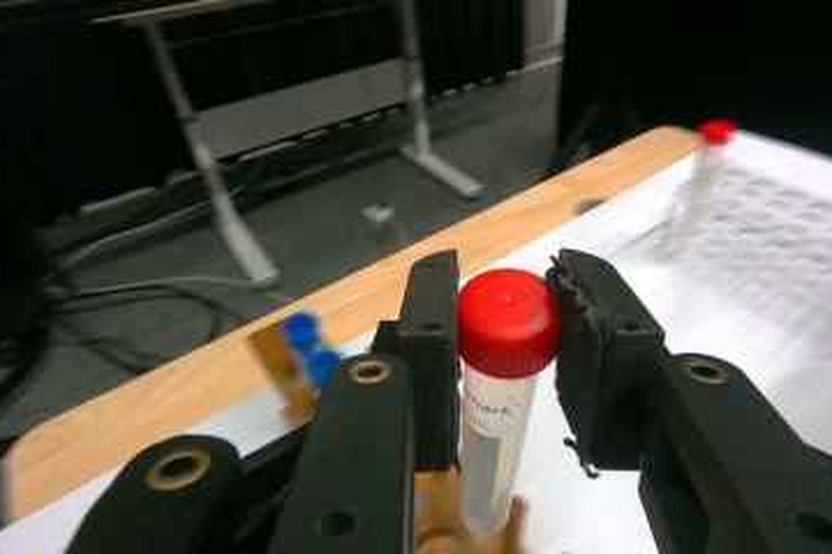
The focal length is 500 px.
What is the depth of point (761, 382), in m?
0.34
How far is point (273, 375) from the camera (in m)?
0.26
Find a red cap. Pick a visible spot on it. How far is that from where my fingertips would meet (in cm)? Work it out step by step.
Where the fingertips would meet: pixel (506, 306), depth ≈ 11.2 cm
Red cap: pixel (509, 310), depth ≈ 9.0 cm
Ahead = object depth − fingertip depth = 9.0 − 11.2 = -2.2 cm
Right of the fingertips ≈ -0.1 cm
Down from the fingertips ≈ -0.1 cm
Total distance = √(ahead² + right² + down²) = √((-2.2)² + (-0.1)² + (-0.1)²) = 2.2 cm
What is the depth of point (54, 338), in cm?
129.0
